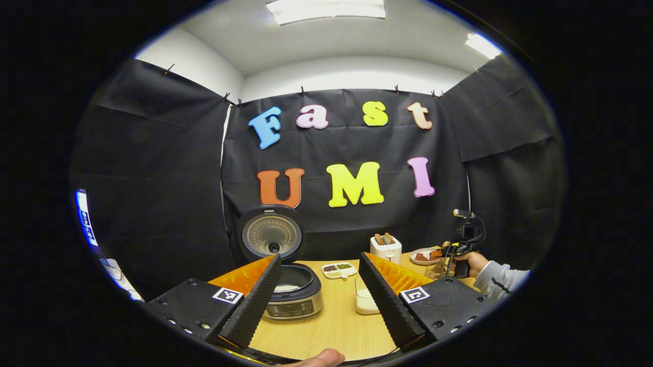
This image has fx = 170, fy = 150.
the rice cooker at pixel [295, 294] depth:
0.304 m.
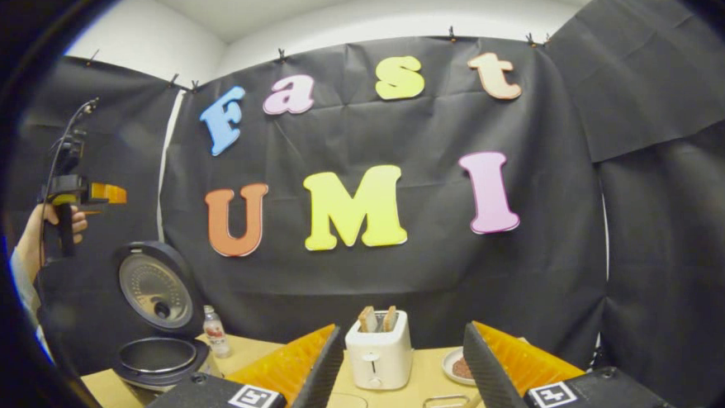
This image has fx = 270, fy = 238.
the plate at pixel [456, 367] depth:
0.516 m.
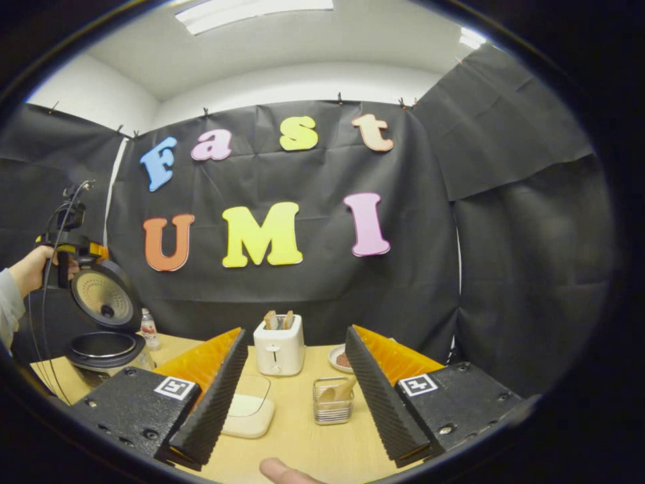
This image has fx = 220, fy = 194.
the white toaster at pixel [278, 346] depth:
0.513 m.
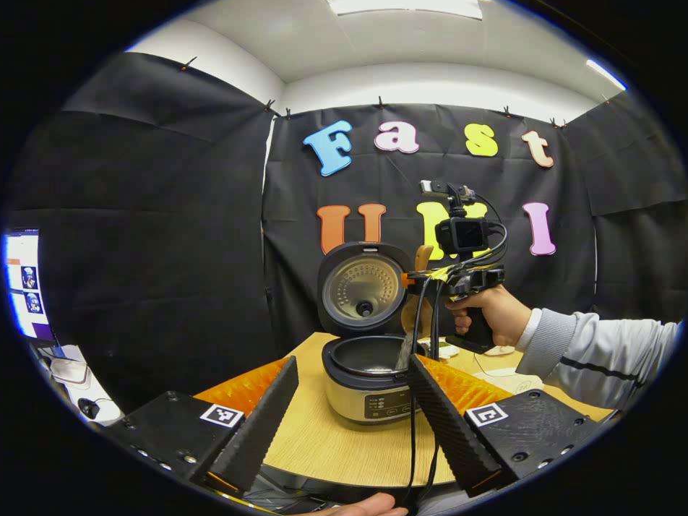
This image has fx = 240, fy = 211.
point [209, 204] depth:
0.779 m.
